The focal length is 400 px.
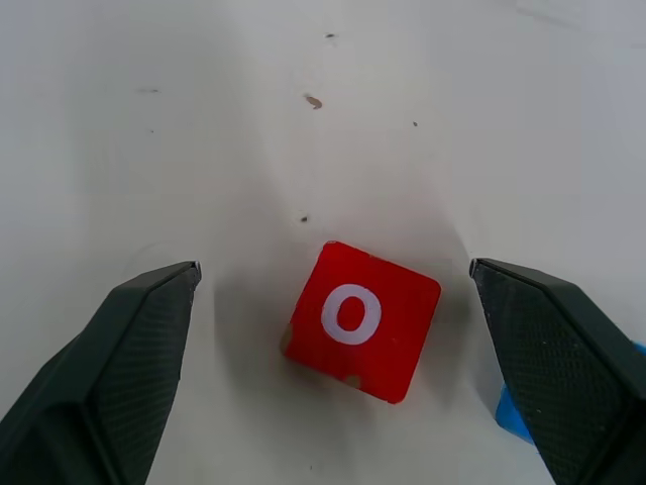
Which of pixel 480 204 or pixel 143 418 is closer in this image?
pixel 143 418

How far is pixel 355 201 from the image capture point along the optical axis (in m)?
0.116

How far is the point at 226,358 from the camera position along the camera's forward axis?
0.103 m

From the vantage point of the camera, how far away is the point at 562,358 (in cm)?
6.6

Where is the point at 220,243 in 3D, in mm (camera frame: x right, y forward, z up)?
(-28, 113, 0)

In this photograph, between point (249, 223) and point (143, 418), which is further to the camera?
point (249, 223)

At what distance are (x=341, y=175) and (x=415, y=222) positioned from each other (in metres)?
0.026

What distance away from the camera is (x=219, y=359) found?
10.3 cm

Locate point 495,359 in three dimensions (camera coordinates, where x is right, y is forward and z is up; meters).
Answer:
(0.046, 0.102, -0.030)

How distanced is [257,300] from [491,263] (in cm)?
5.9

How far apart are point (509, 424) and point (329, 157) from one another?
3.36 inches

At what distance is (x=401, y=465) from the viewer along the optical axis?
0.096 m

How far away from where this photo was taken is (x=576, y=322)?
0.066m

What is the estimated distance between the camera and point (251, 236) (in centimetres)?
11.4

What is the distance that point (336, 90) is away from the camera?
0.127 meters

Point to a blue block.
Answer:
(511, 414)

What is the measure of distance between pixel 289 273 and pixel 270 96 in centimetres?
5.8
